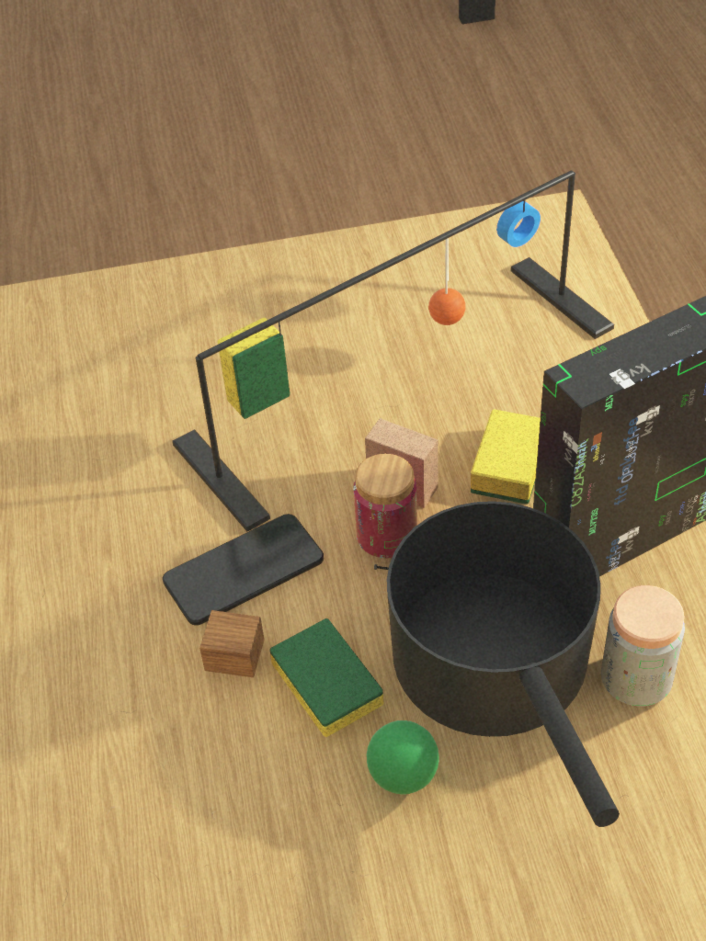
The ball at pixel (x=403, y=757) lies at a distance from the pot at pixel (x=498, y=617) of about 0.22 m.
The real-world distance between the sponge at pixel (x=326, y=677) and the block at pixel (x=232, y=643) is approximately 0.10 m.
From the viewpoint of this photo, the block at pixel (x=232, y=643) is 1.37 m away.
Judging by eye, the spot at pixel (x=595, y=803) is 1.13 m from the camera.
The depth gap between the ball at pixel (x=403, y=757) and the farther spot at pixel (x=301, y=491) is 0.30 m.
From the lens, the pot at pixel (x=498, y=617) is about 1.42 m away.
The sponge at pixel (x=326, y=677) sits 1.36 m from the camera.
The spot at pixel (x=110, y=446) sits 1.61 m from the camera.
